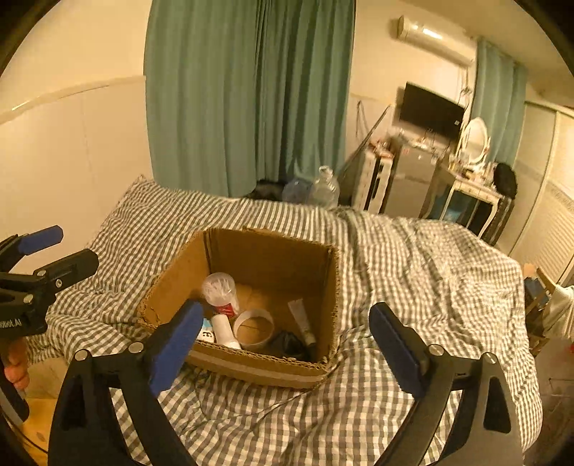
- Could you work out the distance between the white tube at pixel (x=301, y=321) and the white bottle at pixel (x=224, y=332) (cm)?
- 15.1 centimeters
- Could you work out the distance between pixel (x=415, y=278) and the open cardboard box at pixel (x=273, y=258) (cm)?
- 37.5 centimeters
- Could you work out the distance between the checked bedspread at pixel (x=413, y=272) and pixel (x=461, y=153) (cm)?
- 216.8 centimeters
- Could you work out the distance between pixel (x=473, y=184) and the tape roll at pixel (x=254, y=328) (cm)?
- 232.7 centimeters
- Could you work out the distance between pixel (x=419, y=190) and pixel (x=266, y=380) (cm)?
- 214.5 centimeters
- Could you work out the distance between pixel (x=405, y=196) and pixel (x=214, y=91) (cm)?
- 187.5 centimeters
